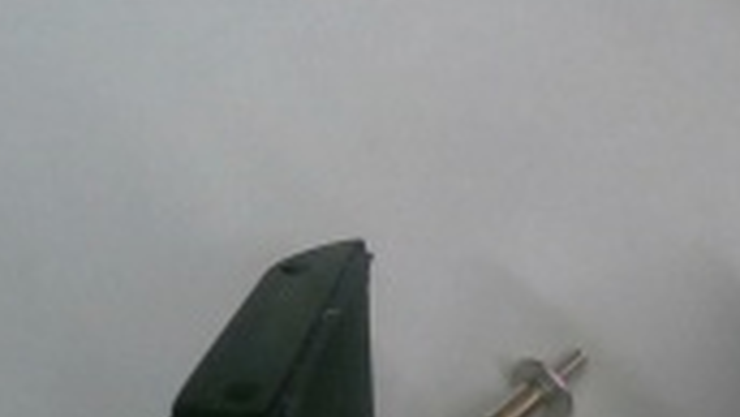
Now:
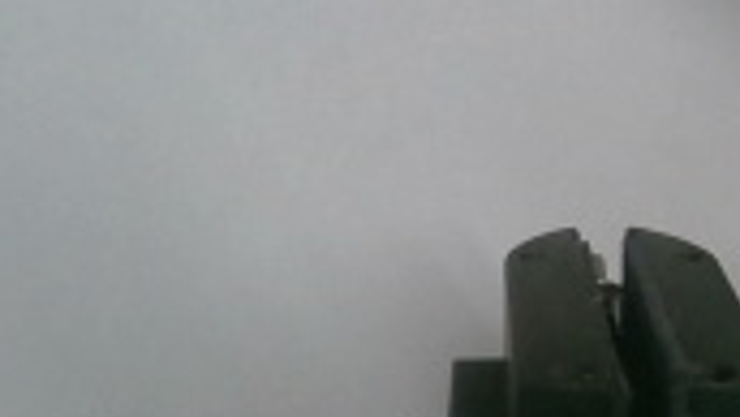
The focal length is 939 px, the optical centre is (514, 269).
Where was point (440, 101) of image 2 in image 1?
[434, 94]
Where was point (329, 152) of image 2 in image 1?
[304, 156]
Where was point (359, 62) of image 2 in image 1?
[338, 50]
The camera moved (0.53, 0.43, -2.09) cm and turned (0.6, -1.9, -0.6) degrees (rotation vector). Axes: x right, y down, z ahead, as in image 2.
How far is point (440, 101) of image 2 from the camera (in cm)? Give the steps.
In image 1: (434, 94)
Lens distortion: small
Without the rotation = (434, 94) rotated by (-0.6, 1.9, 0.6) degrees = (467, 104)
Parallax in x = 467 - 440 = 27 px
Pixels from centre = 467 - 514 = -47 px
Depth = (focal length · move right - pixels from centre · move ahead) / parallax = (939 · 0.53 - (-47) · (-2.09)) / 27 = (497.67 - 98.23) / 27 = 399.44 / 27 = 14.8 cm
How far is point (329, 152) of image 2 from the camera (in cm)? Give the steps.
In image 1: (304, 156)
Lens distortion: small
Without the rotation = (304, 156) rotated by (-0.6, 1.9, 0.6) degrees = (338, 165)
Parallax in y = 165 - 152 = 13 px
Pixels from centre = 165 - 269 = -104 px
Depth = (focal length · move down - pixels from centre · move ahead) / parallax = (939 · 0.43 - (-104) · (-2.09)) / 13 = (403.77 - 217.36) / 13 = 186.41 / 13 = 14.3 cm
